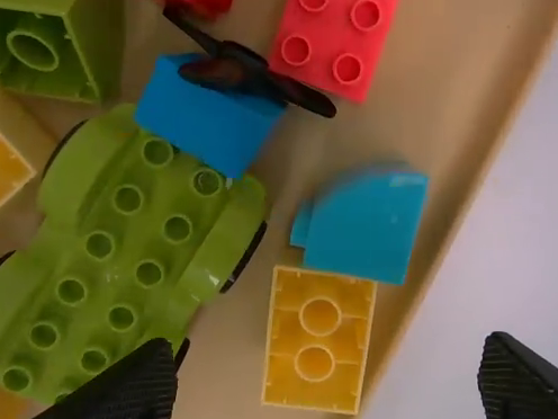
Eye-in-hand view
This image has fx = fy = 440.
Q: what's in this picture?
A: a box or tray of chunky toy bricks in red, blue, green and yellow, including a green wheeled base and a dark propeller-like piece, with dark gripper tips at the bottom edge.
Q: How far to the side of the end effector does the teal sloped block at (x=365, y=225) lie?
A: right: 1 cm
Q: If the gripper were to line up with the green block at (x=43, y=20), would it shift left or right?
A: left
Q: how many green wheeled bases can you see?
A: there is one green wheeled base.
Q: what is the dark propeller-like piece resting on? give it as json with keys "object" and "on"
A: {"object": "dark propeller-like piece", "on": "blue block"}
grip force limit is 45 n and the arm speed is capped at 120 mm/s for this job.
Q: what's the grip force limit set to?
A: 45 n
